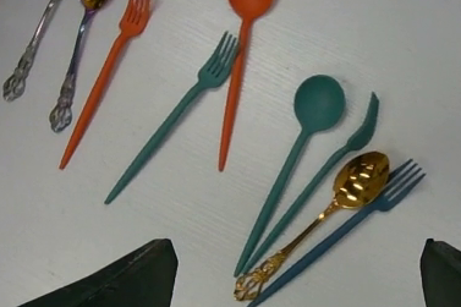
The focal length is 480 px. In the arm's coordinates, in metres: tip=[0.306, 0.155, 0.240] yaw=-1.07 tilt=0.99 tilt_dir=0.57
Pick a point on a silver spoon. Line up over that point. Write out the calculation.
Silver spoon: pixel (44, 14)
Going straight down, the gripper lands at: (331, 247)
Gap right in the image ≈ -0.257 m
Gap up in the image ≈ 0.208 m
Image right, in the arm's axes = (cos(yaw), sin(yaw)) = (cos(-1.07), sin(-1.07)) = (0.480, -0.877)
Image up, in the arm's axes = (-sin(yaw), cos(yaw)) = (0.877, 0.480)
Move = gap right × image right + gap up × image up = -0.257 × (0.480, -0.877) + 0.208 × (0.877, 0.480) = (0.059, 0.325) m
Goal = tip + move = (0.306, 0.155) + (0.059, 0.325) = (0.365, 0.480) m
Distance to move = √(0.059² + 0.325²) = 0.330 m
Lined up already (within 0.02 m)? 0.330 ≥ 0.02, so no
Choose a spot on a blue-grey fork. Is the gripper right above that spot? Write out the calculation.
Blue-grey fork: pixel (355, 223)
Going straight down, the gripper lands at: (331, 247)
Gap right in the image ≈ 0.018 m
Gap up in the image ≈ 0.019 m
Image right, in the arm's axes = (cos(yaw), sin(yaw)) = (cos(-1.07), sin(-1.07)) = (0.480, -0.877)
Image up, in the arm's axes = (-sin(yaw), cos(yaw)) = (0.877, 0.480)
Move = gap right × image right + gap up × image up = 0.018 × (0.480, -0.877) + 0.019 × (0.877, 0.480) = (0.025, -0.007) m
Goal = tip + move = (0.306, 0.155) + (0.025, -0.007) = (0.331, 0.148) m
Distance to move = √(0.025² + (-0.007)²) = 0.026 m
Lined up (within 0.02 m)? 0.026 ≥ 0.02, so no
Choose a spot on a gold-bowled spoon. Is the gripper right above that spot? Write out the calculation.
Gold-bowled spoon: pixel (81, 31)
Going straight down, the gripper lands at: (331, 247)
Gap right in the image ≈ -0.219 m
Gap up in the image ≈ 0.189 m
Image right, in the arm's axes = (cos(yaw), sin(yaw)) = (cos(-1.07), sin(-1.07)) = (0.480, -0.877)
Image up, in the arm's axes = (-sin(yaw), cos(yaw)) = (0.877, 0.480)
Move = gap right × image right + gap up × image up = -0.219 × (0.480, -0.877) + 0.189 × (0.877, 0.480) = (0.061, 0.283) m
Goal = tip + move = (0.306, 0.155) + (0.061, 0.283) = (0.367, 0.438) m
Distance to move = √(0.061² + 0.283²) = 0.289 m
Lined up (within 0.02 m)? 0.289 ≥ 0.02, so no
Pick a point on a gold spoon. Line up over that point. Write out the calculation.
Gold spoon: pixel (330, 209)
Going straight down, the gripper lands at: (331, 247)
Gap right in the image ≈ -0.001 m
Gap up in the image ≈ 0.029 m
Image right, in the arm's axes = (cos(yaw), sin(yaw)) = (cos(-1.07), sin(-1.07)) = (0.480, -0.877)
Image up, in the arm's axes = (-sin(yaw), cos(yaw)) = (0.877, 0.480)
Move = gap right × image right + gap up × image up = -0.001 × (0.480, -0.877) + 0.029 × (0.877, 0.480) = (0.025, 0.015) m
Goal = tip + move = (0.306, 0.155) + (0.025, 0.015) = (0.331, 0.170) m
Distance to move = √(0.025² + 0.015²) = 0.029 m
Lined up already (within 0.02 m)? 0.029 ≥ 0.02, so no
